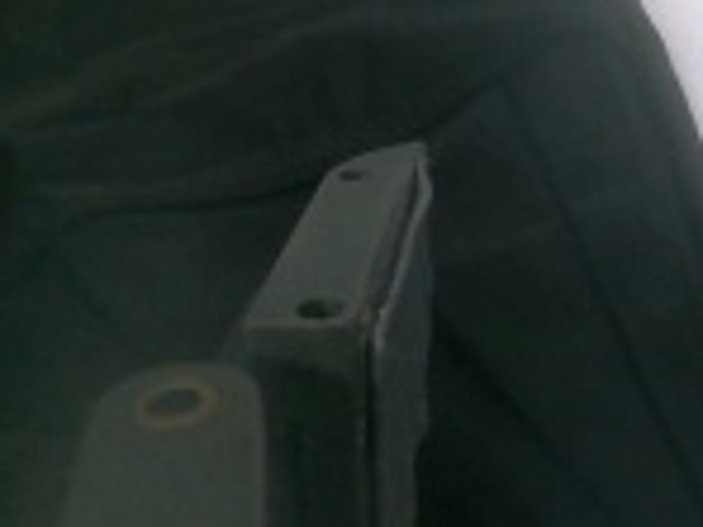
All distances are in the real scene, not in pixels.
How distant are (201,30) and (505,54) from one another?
0.07 m

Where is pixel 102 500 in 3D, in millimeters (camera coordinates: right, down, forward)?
(-14, 14, 65)

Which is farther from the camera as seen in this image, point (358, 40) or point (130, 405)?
point (358, 40)

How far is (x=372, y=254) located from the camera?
0.278 ft

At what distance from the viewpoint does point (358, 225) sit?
0.09m

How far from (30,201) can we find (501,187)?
0.09 metres

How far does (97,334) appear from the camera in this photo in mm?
197

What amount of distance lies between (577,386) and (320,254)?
8.8cm

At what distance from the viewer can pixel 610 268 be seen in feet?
0.56

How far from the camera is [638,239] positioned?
16.9 cm

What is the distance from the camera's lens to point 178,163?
20.5 cm

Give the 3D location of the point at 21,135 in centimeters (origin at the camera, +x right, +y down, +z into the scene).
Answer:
(-6.5, -2.6, 22.0)

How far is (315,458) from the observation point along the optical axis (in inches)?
2.99

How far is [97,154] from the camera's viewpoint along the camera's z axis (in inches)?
8.36

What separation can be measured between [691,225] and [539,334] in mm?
31

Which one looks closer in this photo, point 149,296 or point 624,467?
point 624,467

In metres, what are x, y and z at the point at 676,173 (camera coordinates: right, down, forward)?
(0.056, -0.015, 0.170)

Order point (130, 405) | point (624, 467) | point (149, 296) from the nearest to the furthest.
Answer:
point (130, 405), point (624, 467), point (149, 296)

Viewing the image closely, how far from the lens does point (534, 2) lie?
19.2cm

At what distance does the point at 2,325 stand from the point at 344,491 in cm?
14.3

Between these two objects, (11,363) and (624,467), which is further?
(11,363)

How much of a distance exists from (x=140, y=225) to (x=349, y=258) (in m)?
0.12

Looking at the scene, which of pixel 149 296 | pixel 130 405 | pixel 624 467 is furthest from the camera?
pixel 149 296
